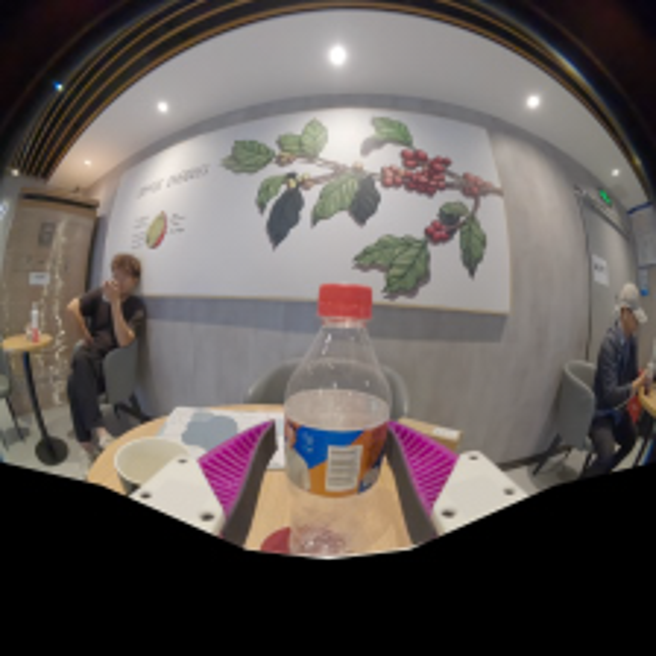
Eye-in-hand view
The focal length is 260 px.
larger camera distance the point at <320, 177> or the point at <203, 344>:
point at <203, 344>
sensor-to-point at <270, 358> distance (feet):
4.4
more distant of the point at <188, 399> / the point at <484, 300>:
point at <188, 399>
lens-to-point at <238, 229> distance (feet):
4.2
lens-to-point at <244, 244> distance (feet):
4.2
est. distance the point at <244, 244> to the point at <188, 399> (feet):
3.5
